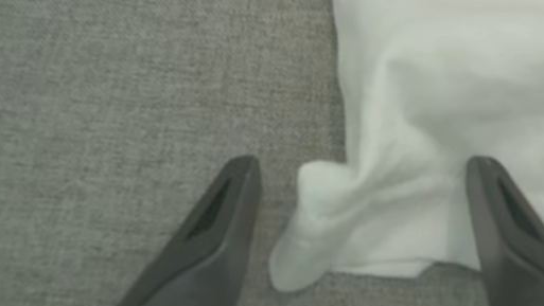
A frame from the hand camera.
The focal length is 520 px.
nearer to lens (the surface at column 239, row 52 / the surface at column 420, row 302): The surface at column 420, row 302
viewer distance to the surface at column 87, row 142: 115 mm
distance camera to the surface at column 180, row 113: 117 mm
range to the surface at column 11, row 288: 105 mm
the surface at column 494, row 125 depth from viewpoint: 96 mm
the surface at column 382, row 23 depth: 99 mm
